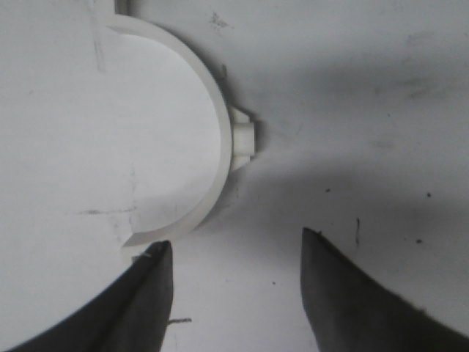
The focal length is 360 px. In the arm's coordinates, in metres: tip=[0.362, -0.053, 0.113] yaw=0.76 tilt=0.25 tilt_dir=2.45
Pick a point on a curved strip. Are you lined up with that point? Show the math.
Curved strip: at (122, 23)
Spot straight below the gripper: (244, 204)
Offset right in the image ≈ -0.061 m
Offset up in the image ≈ 0.100 m
Image right, in the arm's axes = (cos(yaw), sin(yaw)) = (cos(0.76), sin(0.76)) = (0.725, 0.689)
Image up, in the arm's axes = (-sin(yaw), cos(yaw)) = (-0.689, 0.725)
Move = offset right * image right + offset up * image up = -0.061 * (0.725, 0.689) + 0.100 * (-0.689, 0.725) = (-0.113, 0.030) m
Target = tip + move = (0.362, -0.053) + (-0.113, 0.030) = (0.249, -0.023) m
Distance to move = sqrt((-0.113)^2 + 0.030^2) = 0.117 m
Lined up (within 0.02 m)? 0.117 >= 0.02, so no
